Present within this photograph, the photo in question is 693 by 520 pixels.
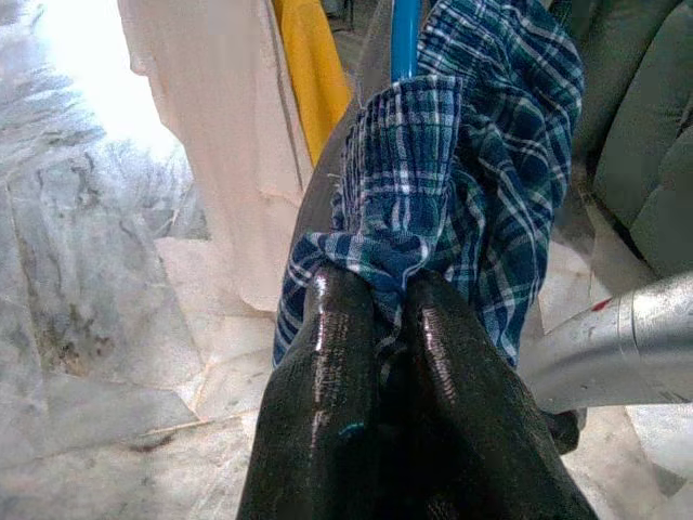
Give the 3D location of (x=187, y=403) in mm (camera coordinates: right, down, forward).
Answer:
(-326, 289, 876)

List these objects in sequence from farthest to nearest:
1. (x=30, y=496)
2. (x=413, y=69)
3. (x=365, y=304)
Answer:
(x=30, y=496) > (x=413, y=69) > (x=365, y=304)

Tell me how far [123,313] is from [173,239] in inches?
8.68

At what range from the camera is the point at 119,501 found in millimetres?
781

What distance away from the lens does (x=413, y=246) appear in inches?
3.52

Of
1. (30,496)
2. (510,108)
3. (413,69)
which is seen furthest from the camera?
(30,496)

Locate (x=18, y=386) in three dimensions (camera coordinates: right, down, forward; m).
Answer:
(-0.677, 0.259, 0.891)

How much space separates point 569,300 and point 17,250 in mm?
1337

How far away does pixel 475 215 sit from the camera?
0.12 m

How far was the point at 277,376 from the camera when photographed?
66mm

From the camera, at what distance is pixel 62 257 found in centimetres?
106.9

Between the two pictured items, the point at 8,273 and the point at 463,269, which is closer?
the point at 463,269

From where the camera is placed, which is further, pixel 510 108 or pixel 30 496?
pixel 30 496

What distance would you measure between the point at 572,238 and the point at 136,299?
1075 millimetres

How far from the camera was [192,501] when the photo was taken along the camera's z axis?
2.565 ft

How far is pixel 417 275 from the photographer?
0.09 metres

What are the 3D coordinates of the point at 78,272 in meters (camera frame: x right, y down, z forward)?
(-0.651, 0.031, 1.045)

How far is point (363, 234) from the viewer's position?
94 millimetres

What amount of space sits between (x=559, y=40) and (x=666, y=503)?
38.12 inches

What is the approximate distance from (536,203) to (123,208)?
1.23 meters

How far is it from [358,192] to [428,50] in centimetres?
6.1

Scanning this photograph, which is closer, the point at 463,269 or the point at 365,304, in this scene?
the point at 365,304

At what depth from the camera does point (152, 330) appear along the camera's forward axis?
0.96 meters
